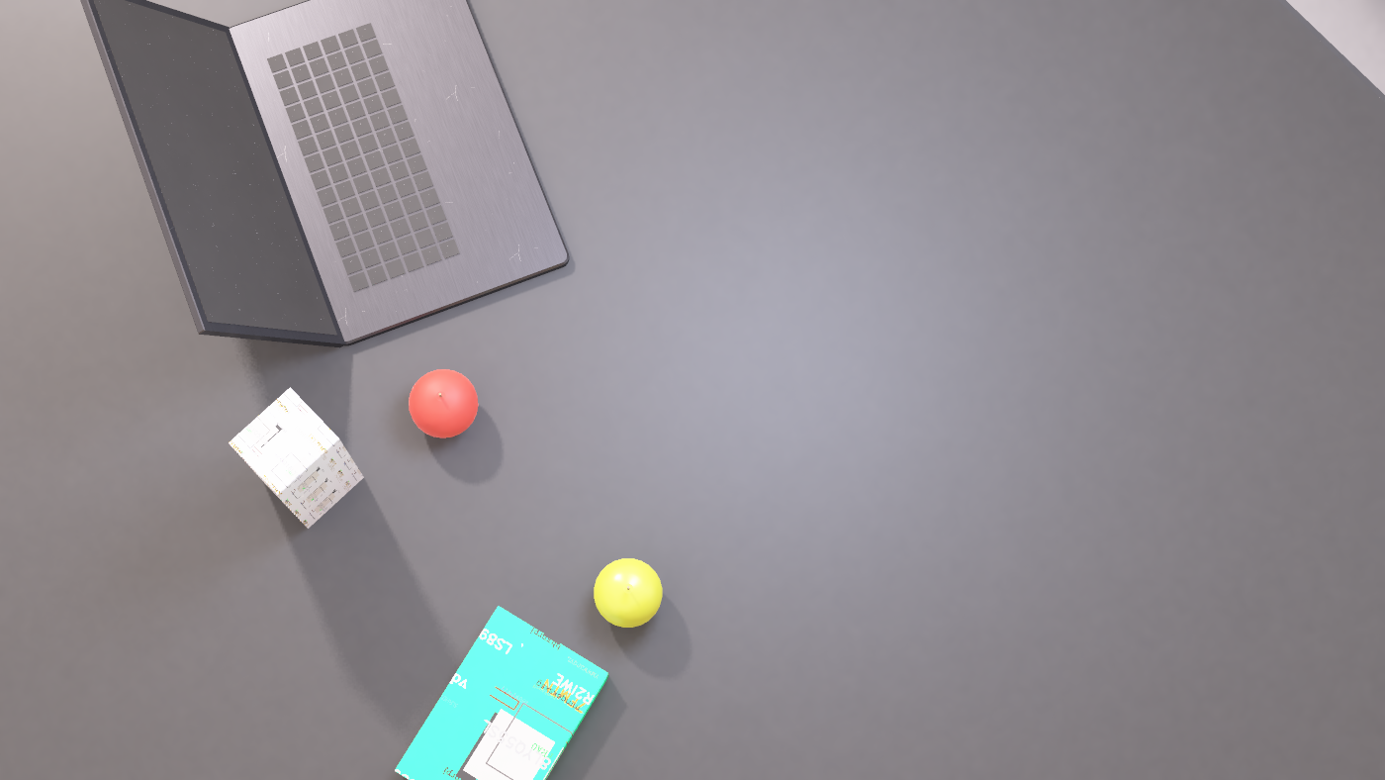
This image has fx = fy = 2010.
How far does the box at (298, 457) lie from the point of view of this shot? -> 1.77 m
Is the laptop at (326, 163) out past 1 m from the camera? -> Yes
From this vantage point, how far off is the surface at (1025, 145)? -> 2.06 m
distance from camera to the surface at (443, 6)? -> 2.06 m
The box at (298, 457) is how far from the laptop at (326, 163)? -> 0.37 m
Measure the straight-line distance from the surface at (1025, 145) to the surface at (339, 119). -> 0.70 m
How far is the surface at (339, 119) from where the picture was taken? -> 2.02 m
